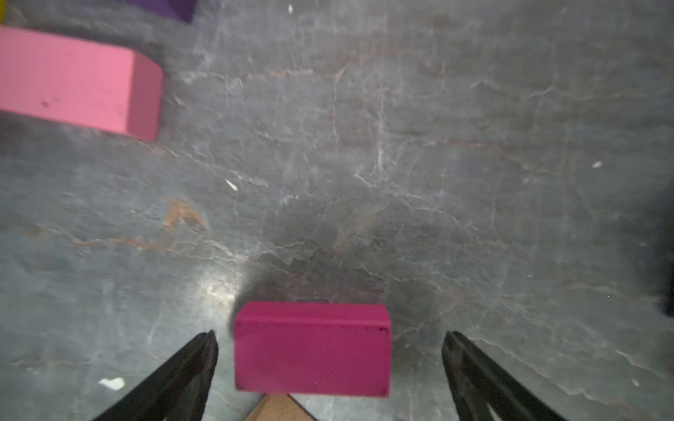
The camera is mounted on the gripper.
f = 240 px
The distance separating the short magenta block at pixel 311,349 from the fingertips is 1 cm.
